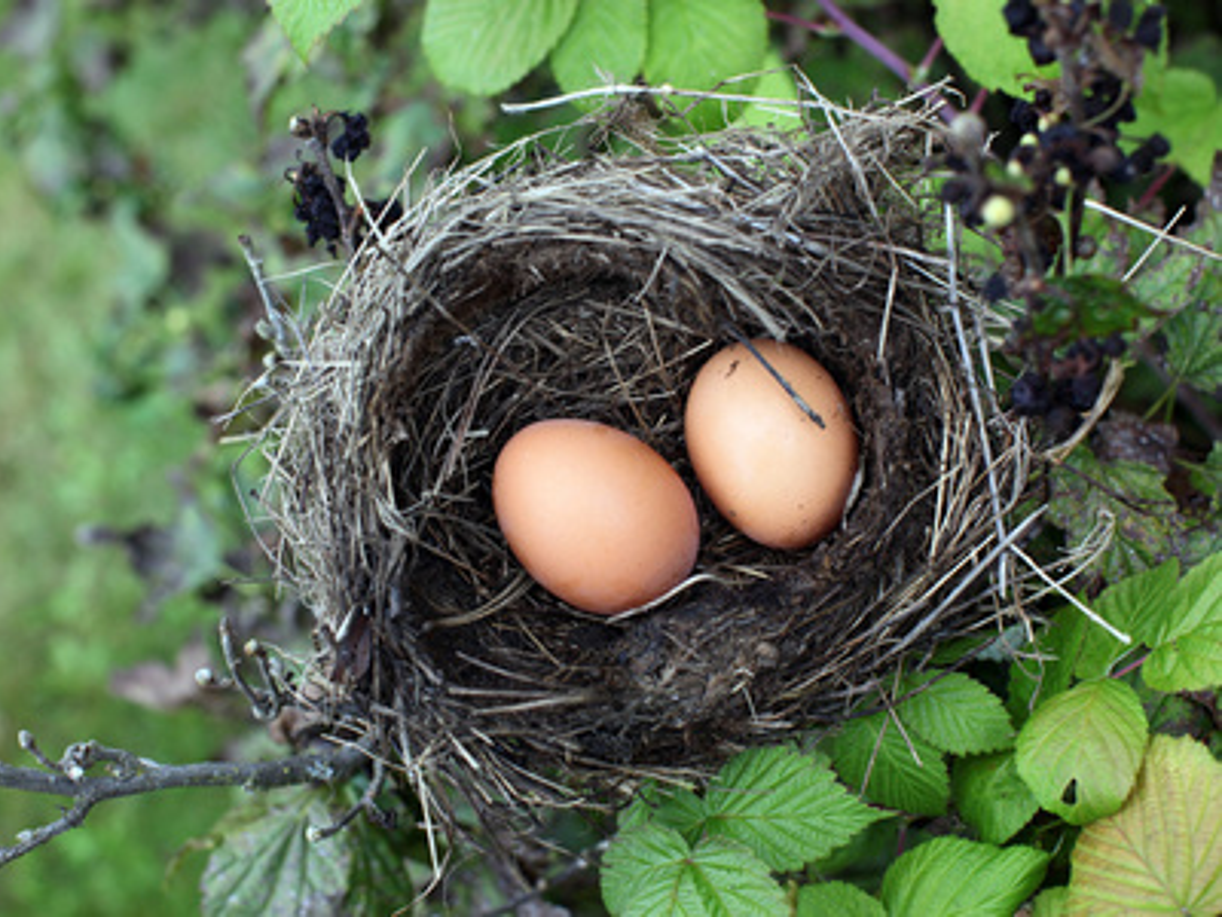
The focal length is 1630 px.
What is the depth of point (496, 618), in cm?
46.8
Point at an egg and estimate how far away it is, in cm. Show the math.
Position in the image: (771, 444)
Endpoints: (734, 346), (811, 542)
Span in the image = sqrt((811 - 734)^2 + (542 - 346)^2) = 211 px
Actual span: about 6.0 cm
Distance from the camera = focal length * actual span / span in the image = 1630 * 6.0 / 211 = 46.4 cm
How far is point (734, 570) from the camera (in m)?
0.483
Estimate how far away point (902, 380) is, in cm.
44.3
